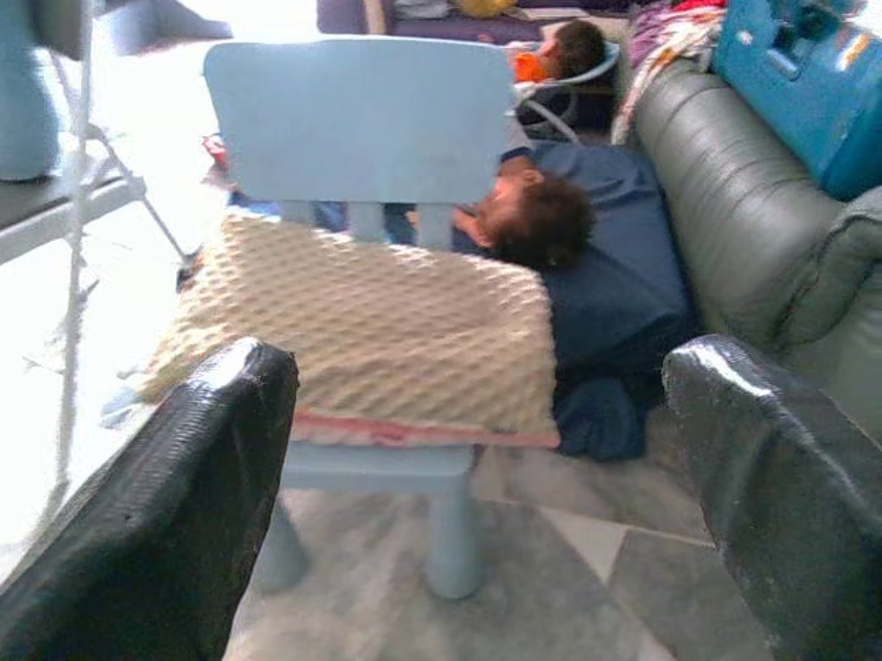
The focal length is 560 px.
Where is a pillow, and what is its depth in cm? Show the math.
Pixel: (421, 344)
Edges: (178, 308), (553, 378)
Size in the image = sqrt((553 - 178)^2 + (378 - 308)^2) = 381 px
True size ≈ 41.2 cm
Depth = focal length * true size / size in the image = 560 * 41.2 / 381 = 60.6 cm
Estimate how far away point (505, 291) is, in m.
0.656
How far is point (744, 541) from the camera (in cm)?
7.8
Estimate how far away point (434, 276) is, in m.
0.658
